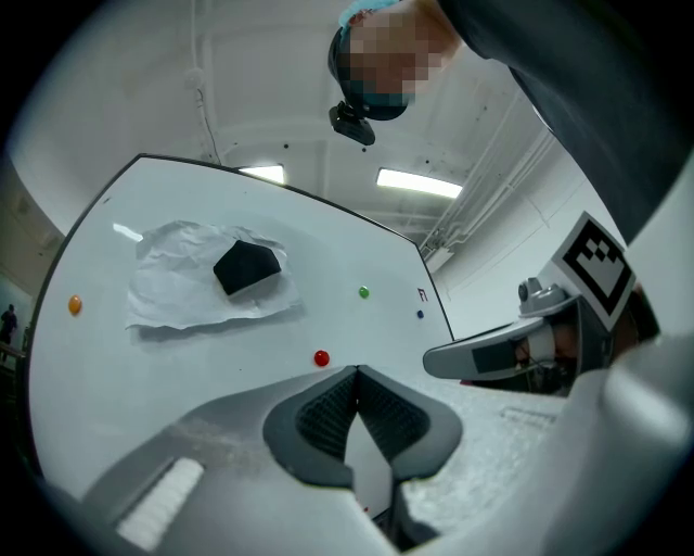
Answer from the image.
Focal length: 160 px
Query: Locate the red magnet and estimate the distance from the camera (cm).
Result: 322,357, 28 centimeters
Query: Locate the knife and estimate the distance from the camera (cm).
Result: Not in the image
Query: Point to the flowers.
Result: Not visible
